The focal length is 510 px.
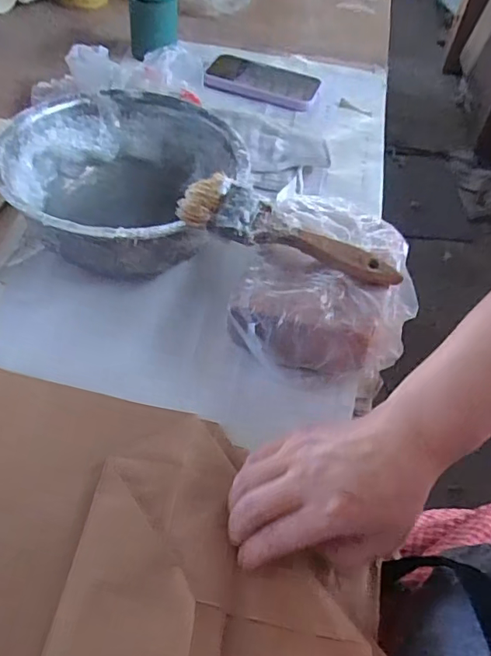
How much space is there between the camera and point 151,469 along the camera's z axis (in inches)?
13.36

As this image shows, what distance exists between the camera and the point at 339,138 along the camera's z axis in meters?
0.694

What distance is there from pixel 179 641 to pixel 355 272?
28.6 centimetres

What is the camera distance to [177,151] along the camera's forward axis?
564mm

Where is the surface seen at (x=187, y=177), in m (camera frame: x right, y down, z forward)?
(-0.063, -0.154, 0.566)

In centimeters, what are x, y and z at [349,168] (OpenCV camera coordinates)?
(12.0, -18.2, 64.7)

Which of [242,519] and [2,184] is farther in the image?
[2,184]

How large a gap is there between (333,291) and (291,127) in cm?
33.6

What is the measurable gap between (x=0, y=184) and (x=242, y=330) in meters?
0.231

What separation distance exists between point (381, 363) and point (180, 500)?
0.635 feet

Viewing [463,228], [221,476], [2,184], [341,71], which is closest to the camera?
[221,476]

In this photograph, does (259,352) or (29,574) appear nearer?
(29,574)

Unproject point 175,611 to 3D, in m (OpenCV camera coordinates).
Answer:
(-0.041, 0.163, 0.275)

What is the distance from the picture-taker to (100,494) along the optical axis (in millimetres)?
321

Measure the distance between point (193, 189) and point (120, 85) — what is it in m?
0.277

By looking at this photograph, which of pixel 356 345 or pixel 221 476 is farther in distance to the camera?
pixel 356 345

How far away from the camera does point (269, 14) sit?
3.103 feet

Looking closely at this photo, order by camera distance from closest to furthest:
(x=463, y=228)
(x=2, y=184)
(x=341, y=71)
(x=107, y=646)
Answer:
1. (x=107, y=646)
2. (x=2, y=184)
3. (x=341, y=71)
4. (x=463, y=228)

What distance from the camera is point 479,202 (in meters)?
1.839

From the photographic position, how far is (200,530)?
311 millimetres

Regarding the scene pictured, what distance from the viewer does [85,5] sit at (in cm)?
89.1

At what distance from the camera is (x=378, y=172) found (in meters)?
0.644

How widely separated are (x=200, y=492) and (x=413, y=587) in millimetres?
185
